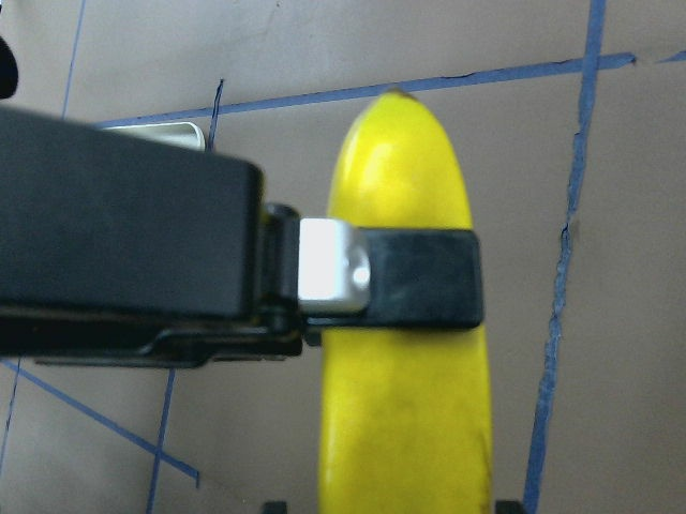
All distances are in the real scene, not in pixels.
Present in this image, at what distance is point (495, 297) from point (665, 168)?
0.13 metres

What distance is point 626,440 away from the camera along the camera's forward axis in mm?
297

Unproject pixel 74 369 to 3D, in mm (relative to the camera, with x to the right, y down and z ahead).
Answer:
(-376, 160, 690)

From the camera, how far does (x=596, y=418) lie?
0.31 m

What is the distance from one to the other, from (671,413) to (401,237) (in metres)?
0.27

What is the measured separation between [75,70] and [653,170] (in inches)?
33.34

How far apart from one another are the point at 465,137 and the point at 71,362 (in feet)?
1.12

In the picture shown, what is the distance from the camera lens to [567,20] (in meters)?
0.35

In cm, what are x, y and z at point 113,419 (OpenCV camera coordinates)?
(-28.9, 20.5, 62.0)

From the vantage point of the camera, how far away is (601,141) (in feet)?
1.07

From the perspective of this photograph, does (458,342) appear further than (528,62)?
No

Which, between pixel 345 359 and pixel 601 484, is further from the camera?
pixel 601 484

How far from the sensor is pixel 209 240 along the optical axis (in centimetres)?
6.8

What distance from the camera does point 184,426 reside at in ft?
1.76

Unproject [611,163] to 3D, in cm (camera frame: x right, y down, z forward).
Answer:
(17.3, -6.0, 32.1)

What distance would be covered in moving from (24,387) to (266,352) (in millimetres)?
839

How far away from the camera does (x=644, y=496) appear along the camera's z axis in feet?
0.94

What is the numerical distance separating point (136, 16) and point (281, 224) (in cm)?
76.7

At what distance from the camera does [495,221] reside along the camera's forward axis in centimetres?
36.2

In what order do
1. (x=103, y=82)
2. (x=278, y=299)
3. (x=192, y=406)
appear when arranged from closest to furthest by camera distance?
(x=278, y=299) → (x=192, y=406) → (x=103, y=82)

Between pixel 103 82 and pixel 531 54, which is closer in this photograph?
pixel 531 54

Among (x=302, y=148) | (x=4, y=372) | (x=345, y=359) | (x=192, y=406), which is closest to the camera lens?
(x=345, y=359)

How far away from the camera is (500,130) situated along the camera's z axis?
36.8 centimetres
